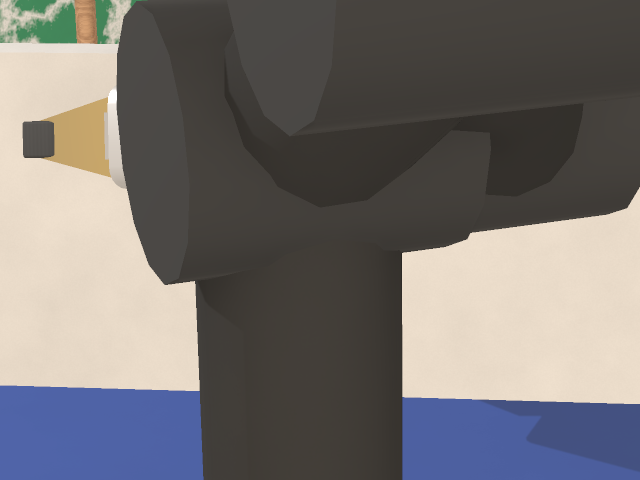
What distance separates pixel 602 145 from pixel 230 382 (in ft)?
0.695

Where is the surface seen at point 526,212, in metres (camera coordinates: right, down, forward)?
(0.075, -0.010, 0.675)

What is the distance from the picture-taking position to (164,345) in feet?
3.094

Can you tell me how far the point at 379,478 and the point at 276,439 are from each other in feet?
0.111

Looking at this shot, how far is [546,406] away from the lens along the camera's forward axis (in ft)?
2.613

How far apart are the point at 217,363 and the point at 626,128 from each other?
220mm

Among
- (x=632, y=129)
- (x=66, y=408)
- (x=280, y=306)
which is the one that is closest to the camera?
(x=280, y=306)

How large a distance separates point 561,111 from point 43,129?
15.60 inches

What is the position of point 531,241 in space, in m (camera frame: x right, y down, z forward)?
(0.102, 0.001, 0.903)

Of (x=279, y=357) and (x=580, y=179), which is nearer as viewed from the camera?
(x=279, y=357)

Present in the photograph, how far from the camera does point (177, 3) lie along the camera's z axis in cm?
48.9

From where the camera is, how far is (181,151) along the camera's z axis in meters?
0.466

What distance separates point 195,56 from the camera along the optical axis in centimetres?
46.8

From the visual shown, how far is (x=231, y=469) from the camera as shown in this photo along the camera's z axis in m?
0.520

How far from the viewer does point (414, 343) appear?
0.927 m

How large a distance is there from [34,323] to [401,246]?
0.475m

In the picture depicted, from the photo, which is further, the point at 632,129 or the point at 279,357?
the point at 632,129

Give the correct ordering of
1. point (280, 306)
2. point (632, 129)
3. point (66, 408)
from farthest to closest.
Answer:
point (66, 408), point (632, 129), point (280, 306)

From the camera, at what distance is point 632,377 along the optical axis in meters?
0.920

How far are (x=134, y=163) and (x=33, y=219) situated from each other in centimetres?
42.1

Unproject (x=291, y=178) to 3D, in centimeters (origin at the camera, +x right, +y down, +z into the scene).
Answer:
(-0.7, -1.5, 46.4)

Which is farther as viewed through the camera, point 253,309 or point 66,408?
point 66,408

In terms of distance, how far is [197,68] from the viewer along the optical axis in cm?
46.7
